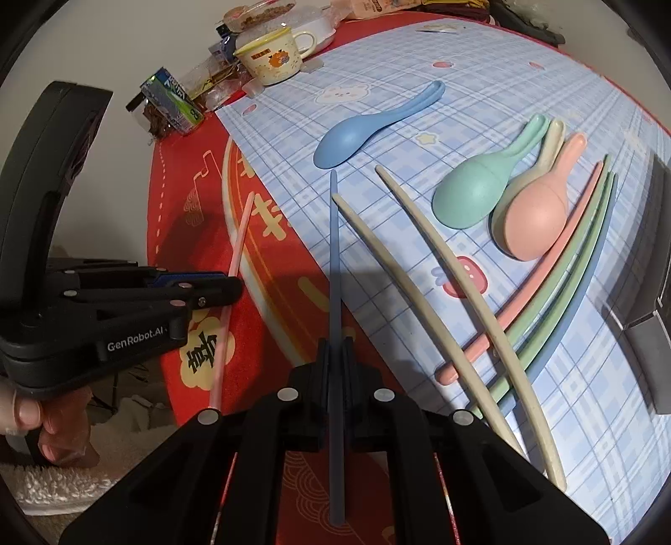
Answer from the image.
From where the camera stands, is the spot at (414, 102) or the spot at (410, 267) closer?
the spot at (410, 267)
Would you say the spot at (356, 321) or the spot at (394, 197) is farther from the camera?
the spot at (394, 197)
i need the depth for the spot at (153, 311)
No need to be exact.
about 78 mm
